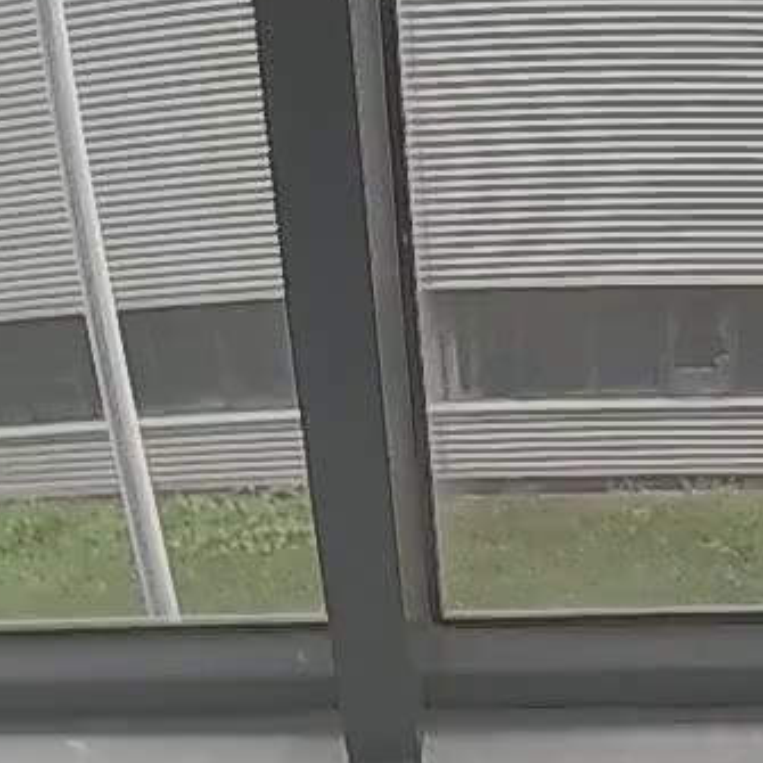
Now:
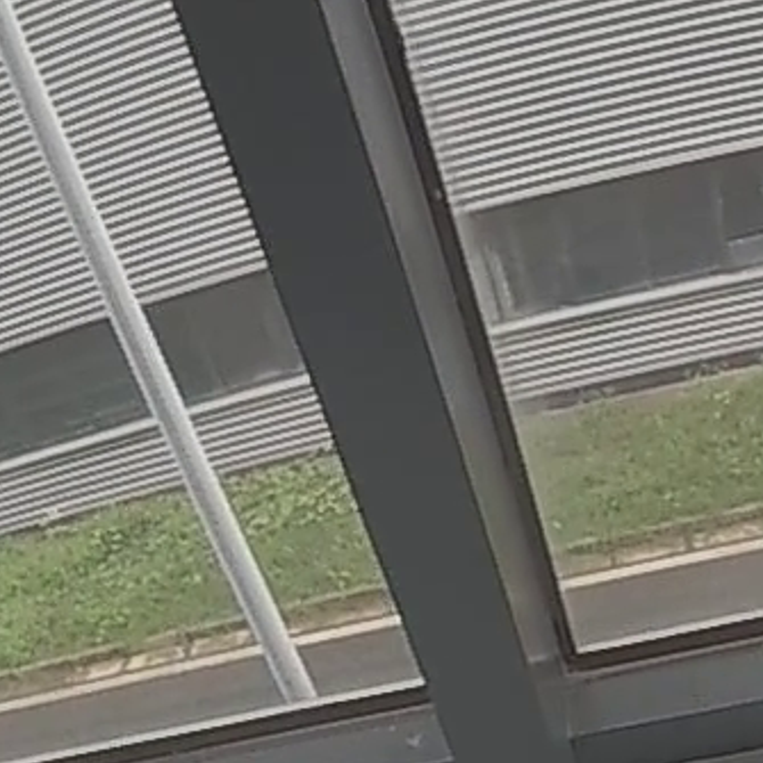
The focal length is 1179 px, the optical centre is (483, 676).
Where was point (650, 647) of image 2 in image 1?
[514, 621]
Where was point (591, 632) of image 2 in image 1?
[449, 602]
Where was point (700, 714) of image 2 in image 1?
[521, 677]
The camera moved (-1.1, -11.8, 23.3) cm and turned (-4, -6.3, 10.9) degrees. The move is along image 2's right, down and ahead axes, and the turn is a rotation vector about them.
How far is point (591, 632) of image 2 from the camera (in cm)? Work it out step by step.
In image 1: (449, 602)
Lens distortion: small
Corrected for the turn = (449, 602) rotated by (4, 6.3, -10.9) degrees = (557, 515)
Disparity in y = 515 - 632 = -117 px
Pixels from centre = 515 - 676 = -161 px
Depth = (focal length × move down - pixels from centre × move ahead) / disparity = (1179 × (-11.8) - (-161) × 23.3) / (-117) = (-13912.2 - (-3751.3)) / (-117) = -10160.9 / (-117) = 86.8 cm
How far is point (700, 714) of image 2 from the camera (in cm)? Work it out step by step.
In image 1: (521, 677)
Lens distortion: small
Corrected for the turn = (521, 677) rotated by (4, 6.3, -10.9) degrees = (643, 575)
Disparity in y = 575 - 714 = -139 px
Pixels from centre = 575 - 676 = -101 px
Depth = (focal length × move down - pixels from centre × move ahead) / disparity = (1179 × (-11.8) - (-101) × 23.3) / (-139) = (-13912.2 - (-2353.3)) / (-139) = -11558.9 / (-139) = 83.2 cm
